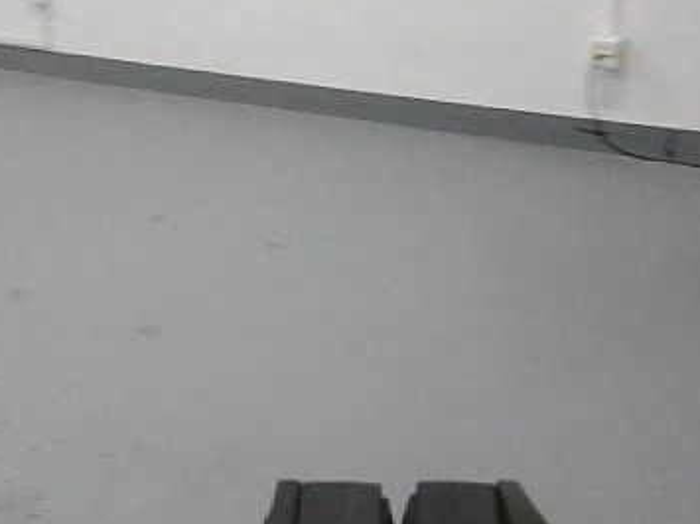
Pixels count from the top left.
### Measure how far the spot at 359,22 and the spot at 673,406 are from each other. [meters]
Measured in 3D, the distance from the spot at 359,22 to the spot at 673,406 is 1.86 m.

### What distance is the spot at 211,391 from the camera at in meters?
Looking through the camera, the spot at 211,391 is about 1.83 m away.

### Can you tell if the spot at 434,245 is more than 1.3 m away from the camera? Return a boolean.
True

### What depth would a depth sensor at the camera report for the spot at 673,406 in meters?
The estimated depth of the spot at 673,406 from the camera is 1.74 m.

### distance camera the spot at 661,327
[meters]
Looking through the camera, the spot at 661,327 is about 2.00 m away.

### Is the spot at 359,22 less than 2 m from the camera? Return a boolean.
False

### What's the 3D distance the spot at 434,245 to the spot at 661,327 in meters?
The real-world distance between the spot at 434,245 and the spot at 661,327 is approximately 0.62 m.

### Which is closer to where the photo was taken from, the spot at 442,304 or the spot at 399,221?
Between the spot at 442,304 and the spot at 399,221, the one that comes first in depth is the spot at 442,304.

